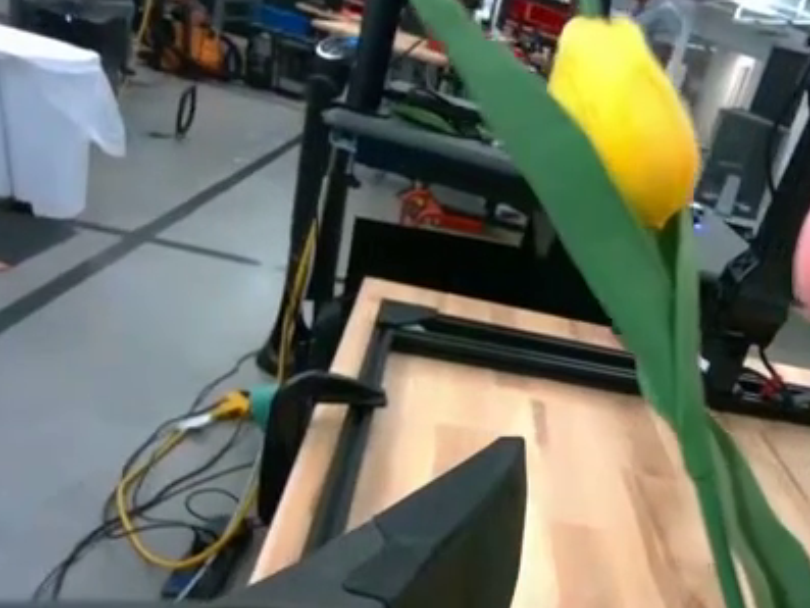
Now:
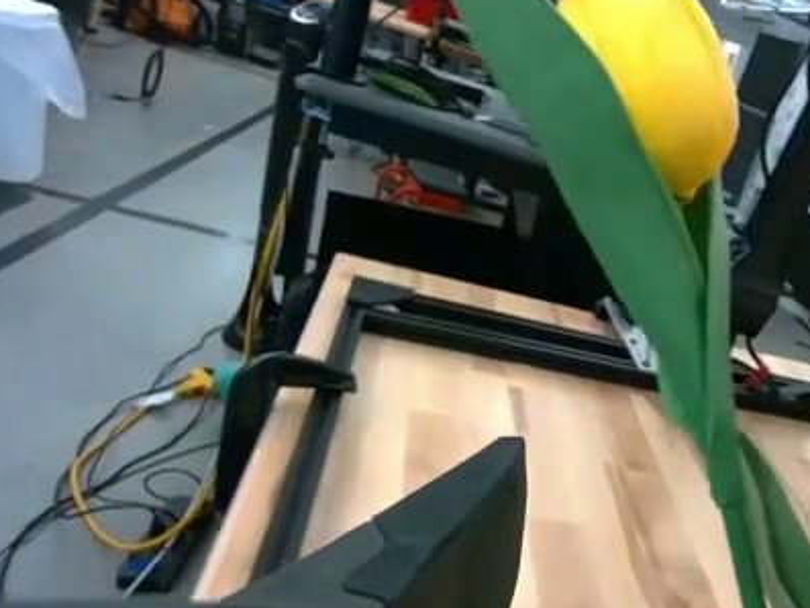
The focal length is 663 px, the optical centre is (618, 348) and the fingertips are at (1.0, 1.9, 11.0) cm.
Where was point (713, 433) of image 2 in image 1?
[683, 421]
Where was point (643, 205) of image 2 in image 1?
[621, 235]
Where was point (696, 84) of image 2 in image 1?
[661, 138]
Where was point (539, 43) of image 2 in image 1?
[530, 115]
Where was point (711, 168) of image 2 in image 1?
[675, 204]
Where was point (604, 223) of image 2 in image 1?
[589, 252]
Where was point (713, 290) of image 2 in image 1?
[680, 304]
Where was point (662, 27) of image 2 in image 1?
[629, 93]
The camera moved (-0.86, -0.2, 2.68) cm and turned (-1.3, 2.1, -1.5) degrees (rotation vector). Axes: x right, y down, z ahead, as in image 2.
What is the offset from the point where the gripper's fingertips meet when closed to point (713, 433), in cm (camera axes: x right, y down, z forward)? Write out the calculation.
Same point in image 1: (683, 421)
Lens distortion: small
Without the rotation = (683, 421) rotated by (1.3, -2.1, 1.5) degrees = (657, 407)
Shift in x = 657 − 713 = -56 px
Pixels from centre = 657 − 618 = 39 px
Depth = (focal length × move right − pixels from centre × move ahead) ÷ shift = (663 × (-0.86) − 39 × 2.68) ÷ (-56) = (-570.18 − 104.52) ÷ (-56) = -674.7 ÷ (-56) = 12.0 cm
Right of the camera = (x − centre x) × depth ÷ focal length = (713 − 618) × 12.0 ÷ 663 = 1.7 cm
Down from the camera = (y − centre y) × depth ÷ focal length = (433 − 348) × 12.0 ÷ 663 = 1.5 cm
From the fingertips = (right, down, depth) − fingertips = (1.7, 1.5, 12.0) − (1.0, 1.9, 11.0) = (0.7, -0.4, 1.0) cm
Would the fingertips close on that exact spot? maybe
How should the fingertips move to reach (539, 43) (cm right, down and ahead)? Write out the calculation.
Same point in image 1: (530, 115)
Lens distortion: small
Without the rotation = (530, 115) rotated by (1.3, -2.1, 1.5) degrees = (511, 94)
Shift in y = 94 − 43 = 51 px
Pixels from centre = 94 − 348 = -254 px
Depth = (focal length × move down − pixels from centre × move ahead) ÷ shift = (663 × (-0.2) − (-254) × 2.68) ÷ 51 = (-132.6 − (-680.72)) ÷ 51 = 548.12 ÷ 51 = 10.7 cm
Right of the camera = (x − centre x) × depth ÷ focal length = (539 − 618) × 10.7 ÷ 663 = -1.3 cm
Down from the camera = (y − centre y) × depth ÷ focal length = (43 − 348) × 10.7 ÷ 663 = -4.9 cm
From the fingertips = (right, down, depth) − fingertips = (-1.3, -4.9, 10.7) − (1.0, 1.9, 11.0) = (-2.3, -6.8, -0.3) cm
Would the fingertips close on that exact spot? no
